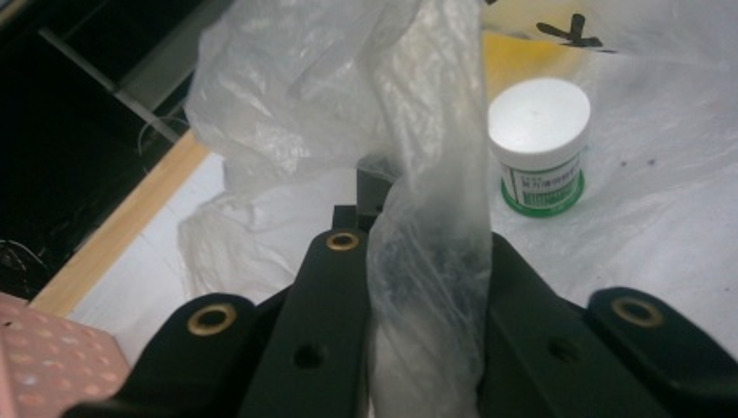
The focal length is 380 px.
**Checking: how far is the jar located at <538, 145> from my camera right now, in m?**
0.146 metres

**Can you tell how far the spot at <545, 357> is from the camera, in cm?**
5.4 centimetres

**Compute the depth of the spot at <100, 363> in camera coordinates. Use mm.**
225 millimetres

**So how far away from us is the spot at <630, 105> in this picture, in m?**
0.197 metres

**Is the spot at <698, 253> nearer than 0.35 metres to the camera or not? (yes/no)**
yes

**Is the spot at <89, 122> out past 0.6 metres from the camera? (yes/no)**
yes

